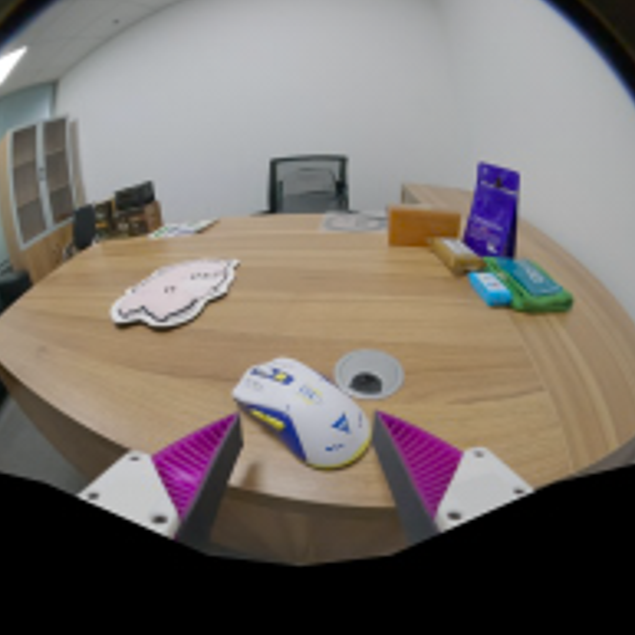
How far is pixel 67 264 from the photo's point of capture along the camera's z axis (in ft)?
2.112

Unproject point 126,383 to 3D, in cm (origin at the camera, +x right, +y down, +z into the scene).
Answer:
(-20.6, 7.4, 25.7)

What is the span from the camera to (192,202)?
1.856 m

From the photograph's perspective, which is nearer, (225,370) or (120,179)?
(225,370)

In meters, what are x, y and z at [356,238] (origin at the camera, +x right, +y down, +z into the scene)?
(0.086, -0.168, 0.597)

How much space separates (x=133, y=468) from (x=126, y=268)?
2.005ft

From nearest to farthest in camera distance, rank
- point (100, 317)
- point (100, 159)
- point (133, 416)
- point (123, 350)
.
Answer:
1. point (133, 416)
2. point (123, 350)
3. point (100, 317)
4. point (100, 159)

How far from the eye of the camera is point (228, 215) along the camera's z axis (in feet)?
6.155

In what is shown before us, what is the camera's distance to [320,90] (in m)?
1.331

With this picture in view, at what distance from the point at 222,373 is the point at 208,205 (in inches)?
75.83

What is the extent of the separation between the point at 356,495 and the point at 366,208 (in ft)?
5.817

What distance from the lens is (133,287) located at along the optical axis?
43.7 centimetres

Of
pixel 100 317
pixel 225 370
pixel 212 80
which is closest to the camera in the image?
pixel 225 370

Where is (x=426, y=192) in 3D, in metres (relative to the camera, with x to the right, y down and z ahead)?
(0.490, -0.547, 1.129)

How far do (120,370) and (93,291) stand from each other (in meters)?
0.317

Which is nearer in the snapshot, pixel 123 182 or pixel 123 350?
pixel 123 350

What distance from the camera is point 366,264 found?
481 millimetres

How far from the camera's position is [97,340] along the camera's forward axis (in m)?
0.320

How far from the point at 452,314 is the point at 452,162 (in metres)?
1.598

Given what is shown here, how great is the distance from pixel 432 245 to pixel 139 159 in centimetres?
227.8

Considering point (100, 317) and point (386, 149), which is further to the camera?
point (386, 149)

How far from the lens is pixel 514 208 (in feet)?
1.312

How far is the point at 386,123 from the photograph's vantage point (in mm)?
1397
